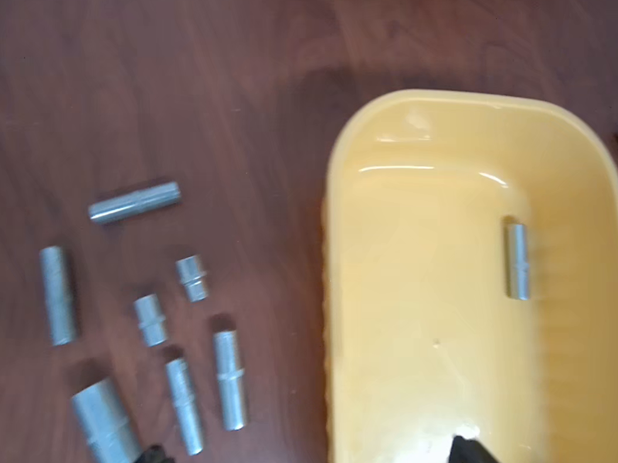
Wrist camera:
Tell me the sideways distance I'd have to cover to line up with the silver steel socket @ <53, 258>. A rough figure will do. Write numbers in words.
fourteen centimetres to the left
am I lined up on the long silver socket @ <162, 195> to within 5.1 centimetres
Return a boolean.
false
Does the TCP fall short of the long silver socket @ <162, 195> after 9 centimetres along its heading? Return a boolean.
true
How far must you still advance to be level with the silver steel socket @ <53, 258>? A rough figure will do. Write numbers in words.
eleven centimetres
